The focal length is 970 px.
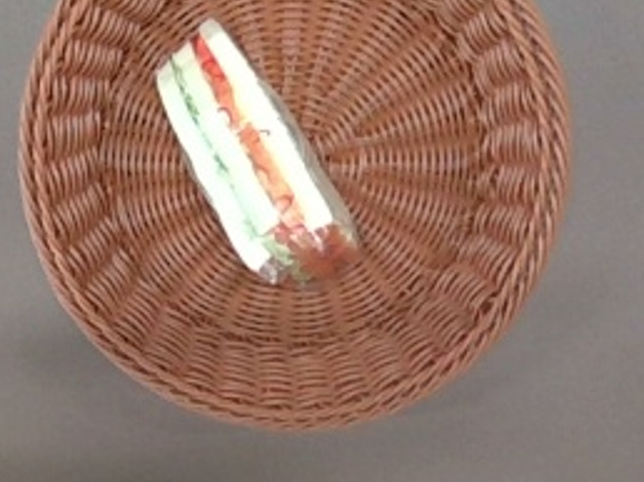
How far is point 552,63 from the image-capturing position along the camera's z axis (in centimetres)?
51.9

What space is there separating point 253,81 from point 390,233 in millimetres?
128

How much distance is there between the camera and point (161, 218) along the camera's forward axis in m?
0.570

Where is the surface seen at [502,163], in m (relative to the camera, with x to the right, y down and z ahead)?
(0.100, -0.041, 0.556)

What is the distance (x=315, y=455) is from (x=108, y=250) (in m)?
0.184

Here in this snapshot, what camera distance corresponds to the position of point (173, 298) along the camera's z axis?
22.75 inches

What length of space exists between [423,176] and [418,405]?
0.474 feet

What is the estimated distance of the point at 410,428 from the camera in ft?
2.000

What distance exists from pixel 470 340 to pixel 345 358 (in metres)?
0.077

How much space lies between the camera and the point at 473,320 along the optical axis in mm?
550

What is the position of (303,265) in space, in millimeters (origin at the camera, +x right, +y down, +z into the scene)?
(-9, 13, 461)

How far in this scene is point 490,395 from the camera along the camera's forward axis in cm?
60.7

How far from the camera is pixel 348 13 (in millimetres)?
554

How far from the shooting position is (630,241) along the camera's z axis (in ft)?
1.949

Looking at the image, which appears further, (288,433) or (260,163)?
(288,433)

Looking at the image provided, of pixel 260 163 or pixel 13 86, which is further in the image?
pixel 13 86

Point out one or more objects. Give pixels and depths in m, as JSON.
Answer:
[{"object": "sandwich", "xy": [253, 156], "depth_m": 0.481}]

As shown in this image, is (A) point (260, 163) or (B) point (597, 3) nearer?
(A) point (260, 163)
